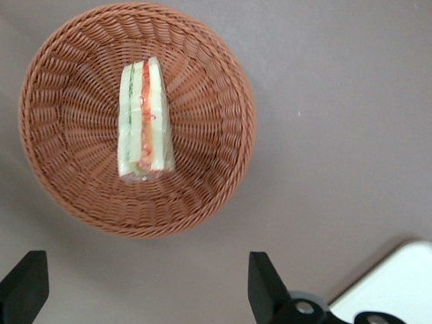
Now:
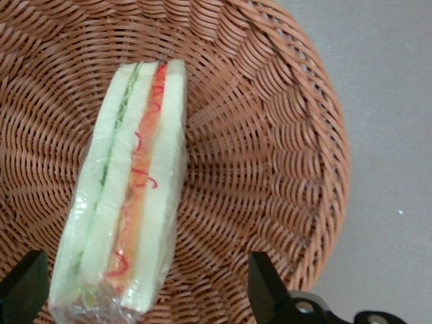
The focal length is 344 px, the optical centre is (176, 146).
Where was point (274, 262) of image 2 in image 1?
[230, 155]
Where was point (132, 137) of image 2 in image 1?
[139, 99]
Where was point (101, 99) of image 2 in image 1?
[117, 87]
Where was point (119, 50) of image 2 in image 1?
[121, 59]
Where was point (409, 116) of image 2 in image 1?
[287, 58]
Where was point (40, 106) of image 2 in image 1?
[83, 100]
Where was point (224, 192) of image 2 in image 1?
[196, 124]
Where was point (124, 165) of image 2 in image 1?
[138, 112]
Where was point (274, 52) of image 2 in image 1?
[200, 42]
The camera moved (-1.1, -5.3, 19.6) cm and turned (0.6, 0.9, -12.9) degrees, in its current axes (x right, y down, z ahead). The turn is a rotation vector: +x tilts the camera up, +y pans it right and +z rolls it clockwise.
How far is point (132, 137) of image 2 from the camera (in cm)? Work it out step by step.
Same point in image 1: (139, 99)
Lens distortion: small
Without the rotation = (139, 99) rotated by (-0.6, -0.9, 12.9) degrees = (145, 95)
Parallax in y = 95 - 137 = -42 px
Pixels from centre = 95 - 146 = -51 px
Depth = (focal length * move down - pixels from centre * move ahead) / parallax = (344 * (-5.3) - (-51) * 19.6) / (-42) = (-1823.2 - (-999.6)) / (-42) = -823.6 / (-42) = 19.6 cm
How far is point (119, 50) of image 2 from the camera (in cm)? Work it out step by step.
Same point in image 1: (121, 59)
Lens distortion: small
Without the rotation = (121, 59) rotated by (-0.6, -0.9, 12.9) degrees = (136, 52)
Parallax in x = 136 - 119 = 17 px
Pixels from centre = 136 - 176 = -40 px
Depth = (focal length * move right - pixels from centre * move ahead) / parallax = (344 * (-1.1) - (-40) * 19.6) / 17 = (-378.4 - (-784)) / 17 = 405.6 / 17 = 23.9 cm
